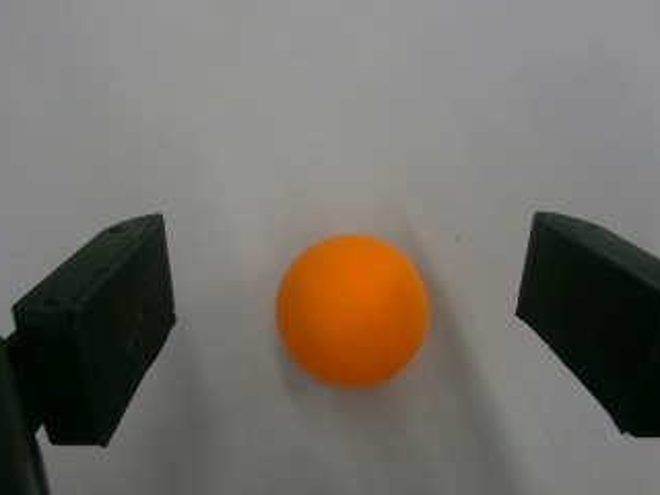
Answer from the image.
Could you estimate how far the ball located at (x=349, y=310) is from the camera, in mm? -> 111 mm
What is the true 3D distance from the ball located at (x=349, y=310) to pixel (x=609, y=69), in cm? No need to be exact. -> 13 cm
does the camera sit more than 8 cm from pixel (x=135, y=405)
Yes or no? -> yes
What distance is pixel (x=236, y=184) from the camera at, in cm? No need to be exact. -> 15 cm
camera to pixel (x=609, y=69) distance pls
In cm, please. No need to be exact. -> 16 cm
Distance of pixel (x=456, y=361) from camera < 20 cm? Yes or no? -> yes
